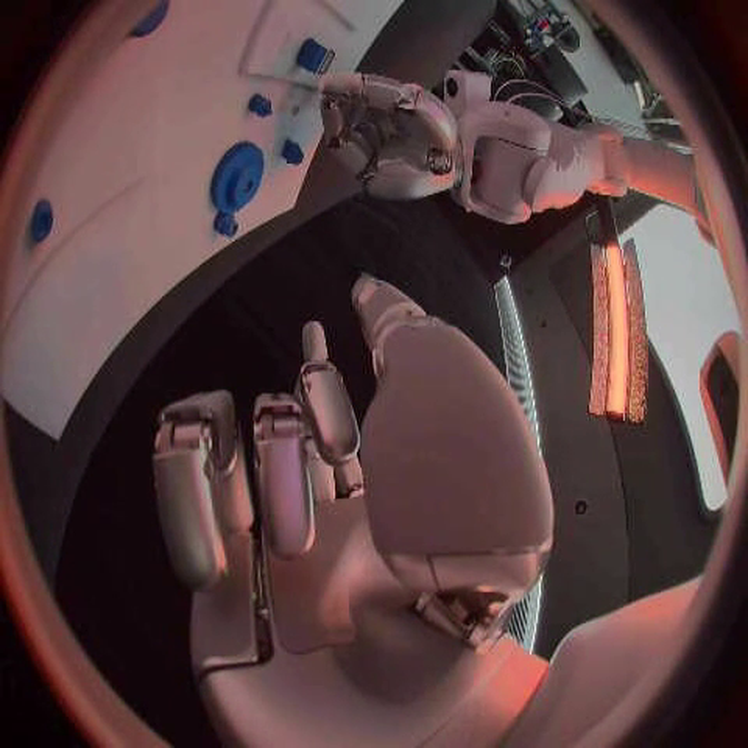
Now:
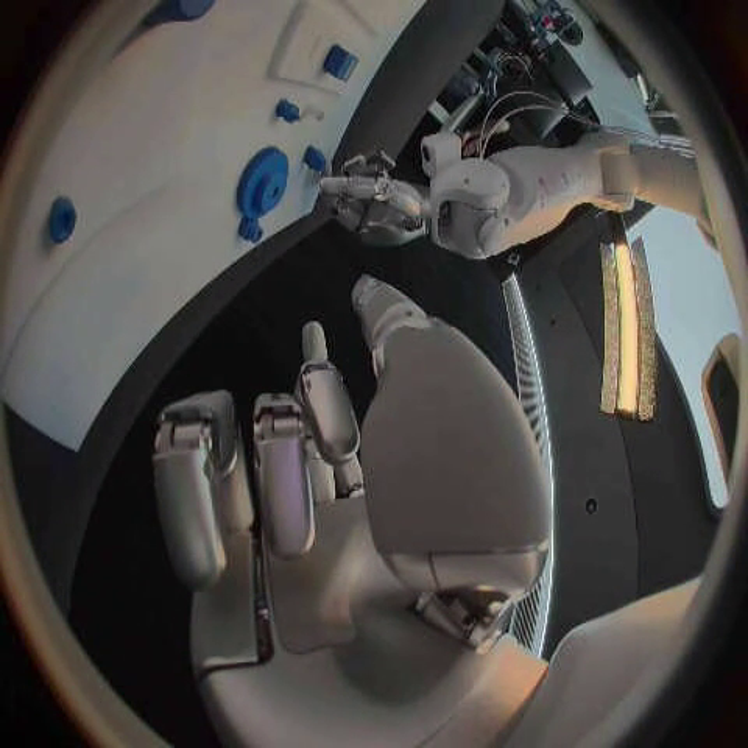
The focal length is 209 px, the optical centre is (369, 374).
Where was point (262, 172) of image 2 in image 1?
[236, 166]
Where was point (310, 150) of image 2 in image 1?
[287, 144]
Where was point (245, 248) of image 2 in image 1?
[221, 244]
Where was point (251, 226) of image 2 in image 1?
[226, 221]
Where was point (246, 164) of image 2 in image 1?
[220, 159]
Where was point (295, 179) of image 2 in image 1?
[271, 174]
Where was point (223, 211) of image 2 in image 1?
[197, 206]
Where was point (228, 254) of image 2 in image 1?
[203, 250]
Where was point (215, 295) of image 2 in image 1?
[193, 291]
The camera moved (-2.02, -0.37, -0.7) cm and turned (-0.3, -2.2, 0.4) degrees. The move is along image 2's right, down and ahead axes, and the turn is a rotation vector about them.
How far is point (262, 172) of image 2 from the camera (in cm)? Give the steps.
Match in image 1: (236, 166)
Lens distortion: too large to triangulate
Depth by eye ≈ 13.4 cm
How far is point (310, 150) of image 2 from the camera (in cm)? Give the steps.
Match in image 1: (287, 144)
Lens distortion: too large to triangulate
Depth by eye ≈ 18.0 cm
